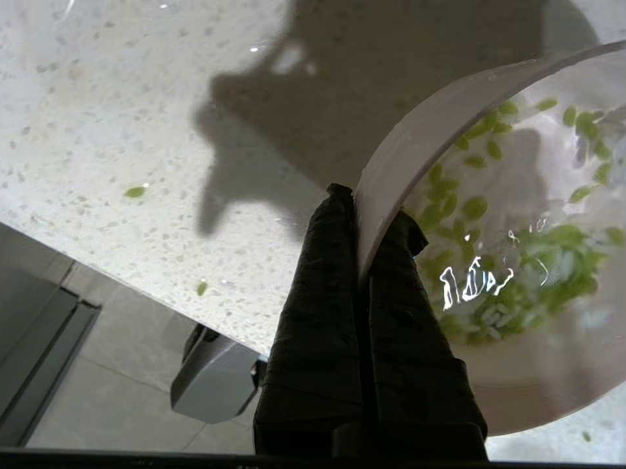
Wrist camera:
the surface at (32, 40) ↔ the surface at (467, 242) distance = 7.1 inches
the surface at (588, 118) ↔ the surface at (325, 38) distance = 4.0 inches
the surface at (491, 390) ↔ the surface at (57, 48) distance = 8.5 inches
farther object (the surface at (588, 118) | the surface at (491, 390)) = The surface at (491, 390)
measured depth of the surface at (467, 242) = 6.4 inches
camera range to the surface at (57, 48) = 6.3 inches
